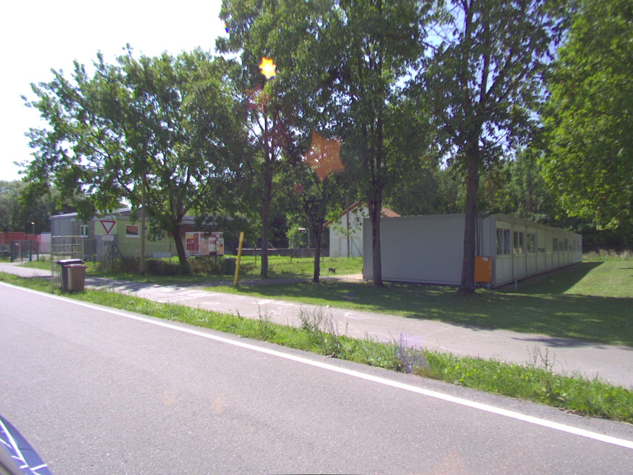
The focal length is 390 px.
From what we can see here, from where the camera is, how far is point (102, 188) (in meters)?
24.8

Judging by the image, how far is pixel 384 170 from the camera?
1368cm

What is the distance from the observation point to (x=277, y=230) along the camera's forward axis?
2552 inches

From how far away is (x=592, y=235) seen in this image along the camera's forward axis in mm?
51993

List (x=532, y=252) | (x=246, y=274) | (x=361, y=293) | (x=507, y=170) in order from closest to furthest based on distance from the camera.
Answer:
(x=361, y=293), (x=507, y=170), (x=532, y=252), (x=246, y=274)

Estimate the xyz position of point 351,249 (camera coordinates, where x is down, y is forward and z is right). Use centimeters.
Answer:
(108, 3586, 322)

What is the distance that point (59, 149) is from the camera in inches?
853

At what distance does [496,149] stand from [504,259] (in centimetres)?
648

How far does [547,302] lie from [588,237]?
46807 millimetres

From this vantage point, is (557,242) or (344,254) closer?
(557,242)

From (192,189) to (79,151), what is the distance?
22.3 ft

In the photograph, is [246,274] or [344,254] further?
[344,254]

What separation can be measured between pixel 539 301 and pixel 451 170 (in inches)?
179

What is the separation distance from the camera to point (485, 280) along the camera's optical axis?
14.9 m

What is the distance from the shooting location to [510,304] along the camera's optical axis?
11.1 metres

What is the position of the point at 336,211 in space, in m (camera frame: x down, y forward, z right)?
(-1.25, 19.37, 1.01)

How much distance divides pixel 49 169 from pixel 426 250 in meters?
20.1

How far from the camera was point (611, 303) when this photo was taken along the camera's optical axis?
36.4ft

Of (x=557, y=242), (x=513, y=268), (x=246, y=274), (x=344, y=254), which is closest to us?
(x=513, y=268)

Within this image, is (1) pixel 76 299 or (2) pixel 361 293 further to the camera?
(2) pixel 361 293

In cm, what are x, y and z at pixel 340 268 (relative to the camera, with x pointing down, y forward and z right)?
(215, 2845, 176)

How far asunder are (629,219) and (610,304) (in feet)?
64.4

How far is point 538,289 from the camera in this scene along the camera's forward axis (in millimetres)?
15917
